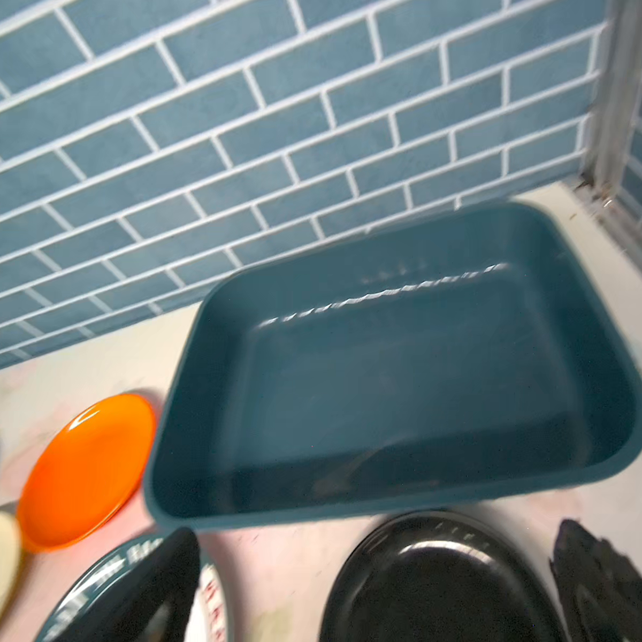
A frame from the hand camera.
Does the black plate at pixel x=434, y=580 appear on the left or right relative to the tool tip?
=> right
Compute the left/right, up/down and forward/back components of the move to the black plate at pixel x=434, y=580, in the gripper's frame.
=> right by 4.5 centimeters, down by 16.0 centimeters, forward by 8.6 centimeters
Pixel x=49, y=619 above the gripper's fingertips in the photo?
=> no
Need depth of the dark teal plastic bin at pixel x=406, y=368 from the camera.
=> 34.5 centimeters
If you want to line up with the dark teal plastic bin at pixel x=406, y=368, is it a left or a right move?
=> right
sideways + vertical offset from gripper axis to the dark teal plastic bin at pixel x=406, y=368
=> right by 3.8 centimeters, down by 9.5 centimeters
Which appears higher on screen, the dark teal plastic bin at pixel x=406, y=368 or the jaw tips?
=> the dark teal plastic bin at pixel x=406, y=368
